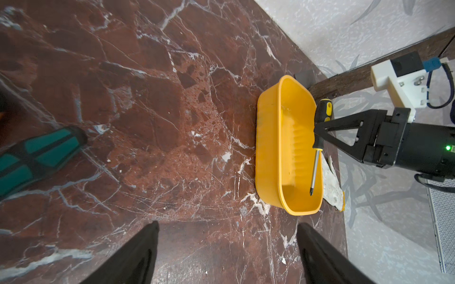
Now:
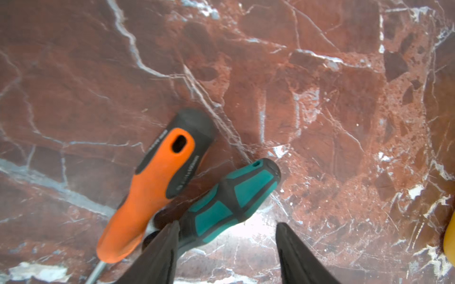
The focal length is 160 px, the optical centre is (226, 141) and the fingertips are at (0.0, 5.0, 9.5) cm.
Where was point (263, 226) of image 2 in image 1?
[92, 193]
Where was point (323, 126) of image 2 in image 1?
[139, 112]
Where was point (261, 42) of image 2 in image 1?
[69, 52]
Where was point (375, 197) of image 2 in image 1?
[197, 161]
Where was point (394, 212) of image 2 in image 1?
[216, 171]
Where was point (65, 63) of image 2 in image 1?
out of view
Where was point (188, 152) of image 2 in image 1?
out of view
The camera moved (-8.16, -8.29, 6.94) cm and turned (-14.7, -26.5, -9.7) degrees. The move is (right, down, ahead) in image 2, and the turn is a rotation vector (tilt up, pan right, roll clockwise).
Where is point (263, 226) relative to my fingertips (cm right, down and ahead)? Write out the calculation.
In image 1: (92, 193)
Lens distortion: small
Without the rotation = (92, 193) rotated by (14.7, 26.5, 9.7) degrees = (188, 131)
Parallax in y = 131 − 226 = -95 px
Pixels from centre = 131 − 141 = -10 px
Depth = (focal length × move down − pixels from centre × move ahead) / parallax = (160 × (-8.29) − (-10) × 6.94) / (-95) = (-1326.4 − (-69.4)) / (-95) = -1257 / (-95) = 13.2 cm
Right of the camera ≈ 3.1 cm
Down from the camera ≈ 6.6 cm
Offset = (right, down, depth) − fingertips = (3.1, 6.6, 13.2) − (0.0, 5.0, 9.5) = (3.1, 1.6, 3.7) cm
If I closed now, would that point be between the fingertips? no
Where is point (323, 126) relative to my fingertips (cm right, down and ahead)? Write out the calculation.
In image 1: (139, 112)
Lens distortion: small
Without the rotation = (139, 112) rotated by (14.7, 26.5, 9.7) degrees = (226, 65)
Parallax in x = 226 − 323 = -97 px
Pixels from centre = 226 − 226 = 0 px
Depth = (focal length × move right − pixels from centre × move ahead) / parallax = (160 × (-8.16) − 0 × 6.94) / (-97) = (-1305.6 − 0) / (-97) = -1305.6 / (-97) = 13.5 cm
Right of the camera ≈ 8.2 cm
Down from the camera ≈ -1.1 cm
Offset = (right, down, depth) − fingertips = (8.2, -1.1, 13.5) − (0.0, 5.0, 9.5) = (8.2, -6.1, 4.0) cm
If I closed now, would that point be between the fingertips? no
